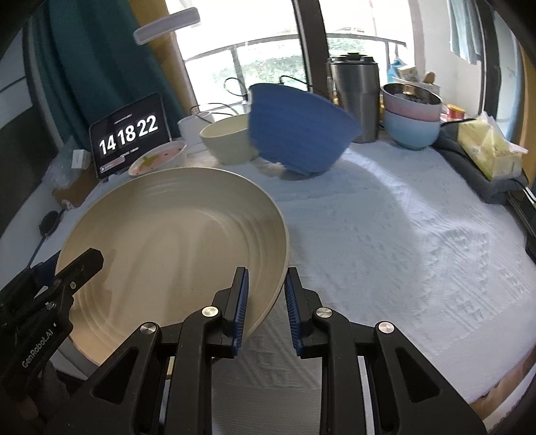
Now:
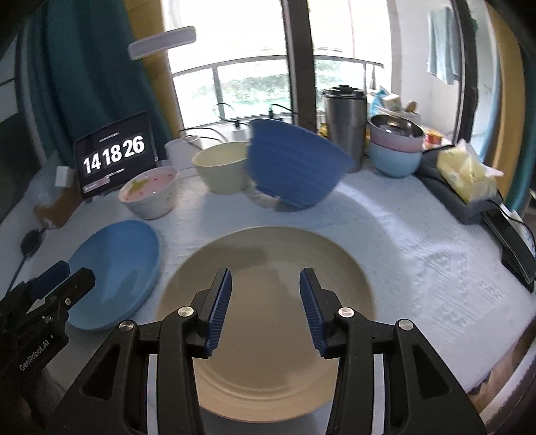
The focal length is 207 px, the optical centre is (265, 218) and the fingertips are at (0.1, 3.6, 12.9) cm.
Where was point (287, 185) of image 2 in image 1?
[289, 150]
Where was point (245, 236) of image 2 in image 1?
[246, 206]
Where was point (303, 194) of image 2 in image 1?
[307, 160]
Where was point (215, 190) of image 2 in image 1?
[223, 161]
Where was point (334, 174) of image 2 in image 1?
[341, 139]
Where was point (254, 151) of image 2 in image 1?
[253, 117]
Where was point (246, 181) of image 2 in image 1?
[252, 150]
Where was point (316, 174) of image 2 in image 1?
[320, 139]
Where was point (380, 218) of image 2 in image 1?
[393, 189]
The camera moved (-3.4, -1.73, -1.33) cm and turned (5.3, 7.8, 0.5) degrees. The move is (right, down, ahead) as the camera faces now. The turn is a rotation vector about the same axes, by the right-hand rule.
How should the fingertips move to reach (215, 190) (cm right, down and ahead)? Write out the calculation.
Same point in image 1: (223, 161)
Lens distortion: small
Without the rotation = (223, 161) rotated by (-5.3, -7.8, -0.5) degrees = (193, 180)
Shift in x = 193 − 215 = -22 px
Pixels from centre = 193 − 265 = -72 px
Depth = (focal length × move right − pixels from centre × move ahead) ÷ shift = (207 × (-3.4) − (-72) × (-1.33)) ÷ (-22) = (-703.8 − 95.76) ÷ (-22) = -799.56 ÷ (-22) = 36.3 cm
Right of the camera ≈ -9.0 cm
Down from the camera ≈ -5.2 cm
From the fingertips = (right, down, depth) − fingertips = (-9.0, -5.2, 36.3) − (0.1, 3.6, 12.9) = (-9.1, -8.8, 23.4) cm
Would the fingertips close on that exact spot? no
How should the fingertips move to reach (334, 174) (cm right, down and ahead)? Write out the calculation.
Same point in image 1: (341, 139)
Lens distortion: too large to triangulate
Depth ≈ 23.7 cm
Right of the camera ≈ 8.3 cm
Down from the camera ≈ -5.4 cm
From the fingertips = (right, down, depth) − fingertips = (8.3, -5.4, 23.7) − (0.1, 3.6, 12.9) = (8.2, -9.0, 10.8) cm
Would the fingertips close on that exact spot? no
